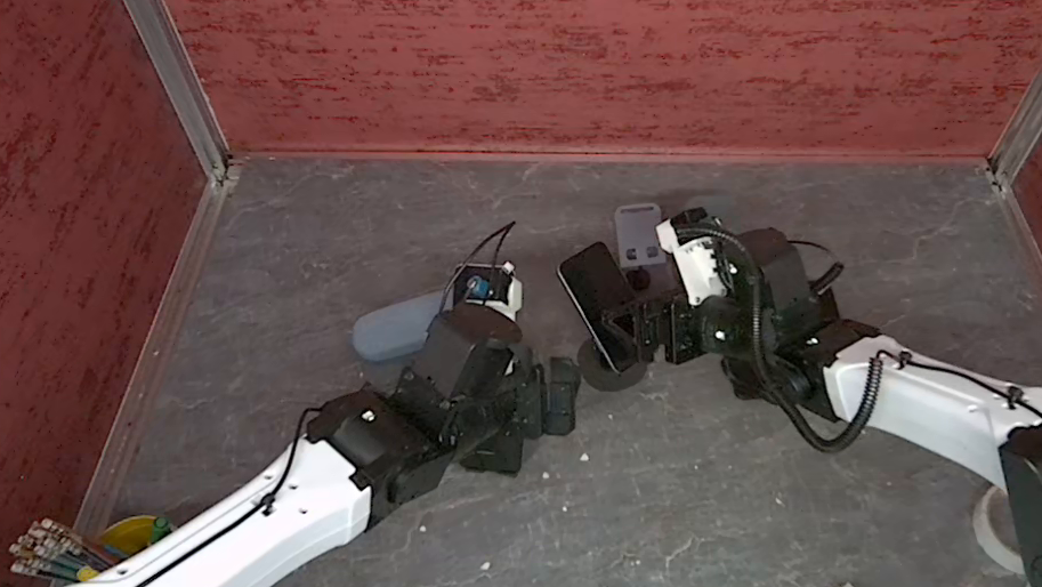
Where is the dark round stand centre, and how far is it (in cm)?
(594, 364), 97.8 cm
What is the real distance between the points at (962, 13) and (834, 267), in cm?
52.3
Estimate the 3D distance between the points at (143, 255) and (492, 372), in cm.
69.0
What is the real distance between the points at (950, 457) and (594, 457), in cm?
44.9
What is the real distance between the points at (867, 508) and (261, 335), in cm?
74.9
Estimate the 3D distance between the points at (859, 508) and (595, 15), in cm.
66.5
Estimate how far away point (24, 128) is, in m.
0.842
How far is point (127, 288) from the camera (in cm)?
103.6
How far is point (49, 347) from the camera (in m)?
0.885
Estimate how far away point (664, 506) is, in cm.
90.6
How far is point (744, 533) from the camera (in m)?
0.888
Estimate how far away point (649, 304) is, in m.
0.809
